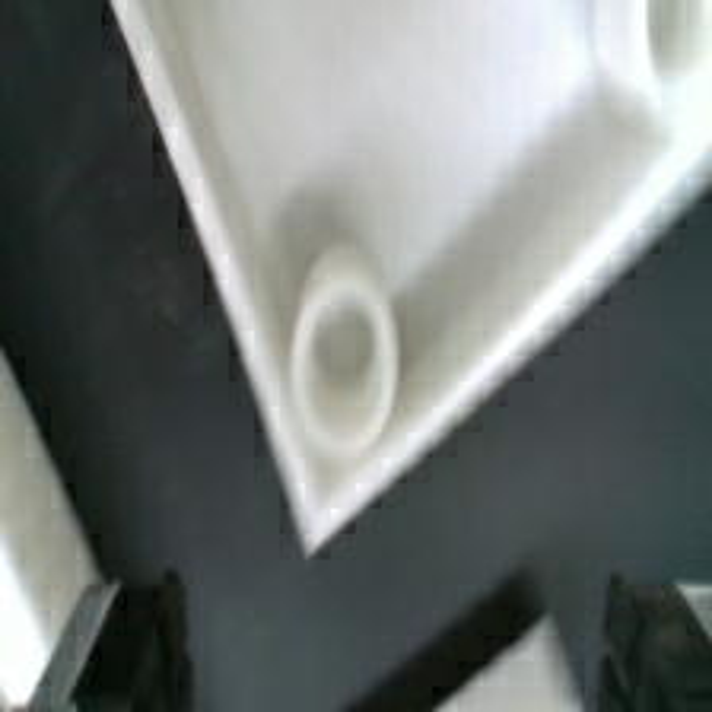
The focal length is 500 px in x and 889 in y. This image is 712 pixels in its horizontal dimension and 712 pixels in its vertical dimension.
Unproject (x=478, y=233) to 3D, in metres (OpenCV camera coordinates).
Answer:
(0.041, -0.023, 0.177)

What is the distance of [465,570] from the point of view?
0.20m

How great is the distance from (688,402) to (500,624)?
8.7cm

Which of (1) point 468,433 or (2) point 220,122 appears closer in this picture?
(2) point 220,122

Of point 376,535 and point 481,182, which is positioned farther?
point 376,535

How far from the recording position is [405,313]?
18.0 cm

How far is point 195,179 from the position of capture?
0.468 feet

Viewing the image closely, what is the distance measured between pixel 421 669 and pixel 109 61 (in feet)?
0.56

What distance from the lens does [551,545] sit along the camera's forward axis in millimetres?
201

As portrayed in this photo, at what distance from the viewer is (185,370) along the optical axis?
0.598 ft

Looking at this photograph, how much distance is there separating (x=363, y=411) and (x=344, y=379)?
19mm

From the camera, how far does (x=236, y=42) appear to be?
16.4 centimetres

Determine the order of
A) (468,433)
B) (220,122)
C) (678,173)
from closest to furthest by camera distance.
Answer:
1. (678,173)
2. (220,122)
3. (468,433)

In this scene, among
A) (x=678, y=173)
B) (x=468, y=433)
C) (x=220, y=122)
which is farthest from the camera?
(x=468, y=433)

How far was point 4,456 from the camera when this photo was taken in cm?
16.6

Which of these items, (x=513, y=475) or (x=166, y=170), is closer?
(x=166, y=170)

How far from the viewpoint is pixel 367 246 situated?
6.93 inches

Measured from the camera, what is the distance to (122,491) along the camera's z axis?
0.19 metres

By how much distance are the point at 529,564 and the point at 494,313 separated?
68mm

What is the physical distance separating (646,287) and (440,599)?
10.2cm

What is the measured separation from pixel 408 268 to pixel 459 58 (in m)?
0.04

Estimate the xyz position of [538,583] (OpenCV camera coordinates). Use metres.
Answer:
(0.072, 0.053, 0.203)

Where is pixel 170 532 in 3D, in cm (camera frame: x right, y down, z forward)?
(-7.3, 3.9, 19.2)
